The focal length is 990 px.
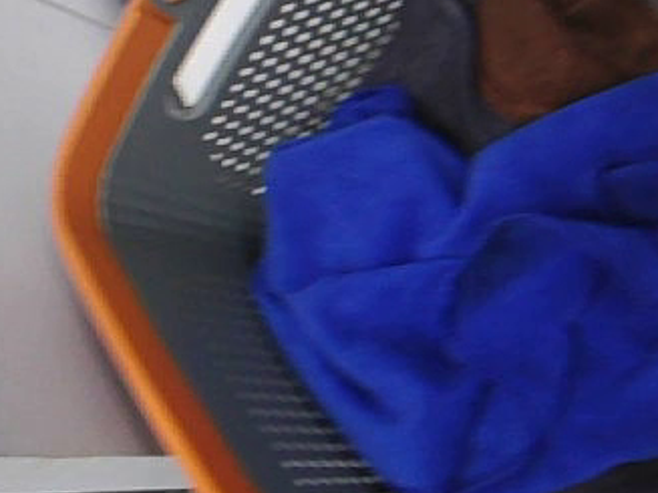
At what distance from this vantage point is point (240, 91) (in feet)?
1.74

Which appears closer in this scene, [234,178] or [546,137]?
[546,137]

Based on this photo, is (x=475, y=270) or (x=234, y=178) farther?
(x=234, y=178)

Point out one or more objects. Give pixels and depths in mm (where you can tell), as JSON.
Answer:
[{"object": "brown cloth", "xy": [572, 21], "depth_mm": 485}, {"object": "towel", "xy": [572, 294], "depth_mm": 439}, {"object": "grey perforated basket", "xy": [331, 15], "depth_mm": 530}, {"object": "slotted handle", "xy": [238, 15]}]

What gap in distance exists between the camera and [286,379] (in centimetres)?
49.0

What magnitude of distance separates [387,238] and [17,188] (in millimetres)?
226

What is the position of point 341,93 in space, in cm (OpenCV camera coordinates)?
(0.7, -8.8, 57.0)

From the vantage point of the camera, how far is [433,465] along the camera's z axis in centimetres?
42.8

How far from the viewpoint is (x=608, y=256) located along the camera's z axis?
1.388 ft

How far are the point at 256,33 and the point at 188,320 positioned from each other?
153 millimetres

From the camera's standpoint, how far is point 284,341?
0.49 metres

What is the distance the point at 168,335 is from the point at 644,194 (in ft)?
0.74

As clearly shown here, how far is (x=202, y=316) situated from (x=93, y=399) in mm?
71

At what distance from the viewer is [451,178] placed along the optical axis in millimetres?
482

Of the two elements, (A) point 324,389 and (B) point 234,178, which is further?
(B) point 234,178

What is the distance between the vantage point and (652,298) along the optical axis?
0.42 metres

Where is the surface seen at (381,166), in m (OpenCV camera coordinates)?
(0.026, -0.039, 0.485)

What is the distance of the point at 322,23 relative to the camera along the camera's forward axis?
1.739ft
